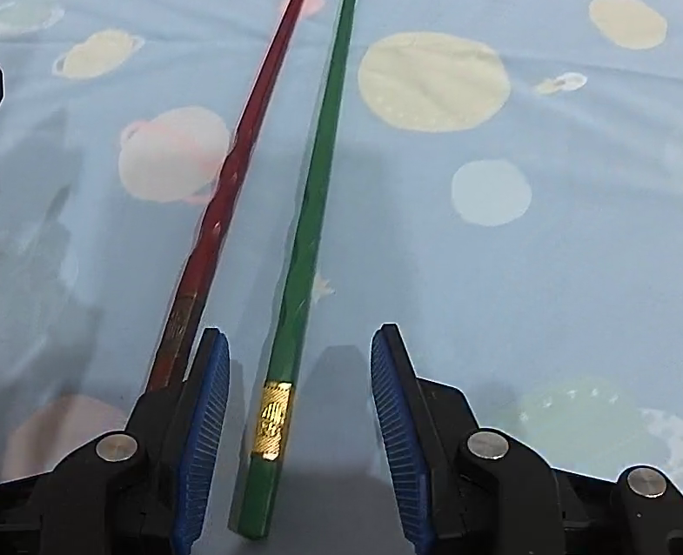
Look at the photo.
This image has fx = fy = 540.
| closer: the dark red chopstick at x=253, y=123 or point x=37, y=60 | the dark red chopstick at x=253, y=123 |
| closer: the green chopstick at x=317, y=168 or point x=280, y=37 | the green chopstick at x=317, y=168 |
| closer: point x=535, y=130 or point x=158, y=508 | point x=158, y=508 |
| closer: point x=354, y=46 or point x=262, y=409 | point x=262, y=409 |
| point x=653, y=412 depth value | 0.12 metres |
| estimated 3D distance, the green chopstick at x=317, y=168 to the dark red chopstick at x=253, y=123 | 0.03 metres |
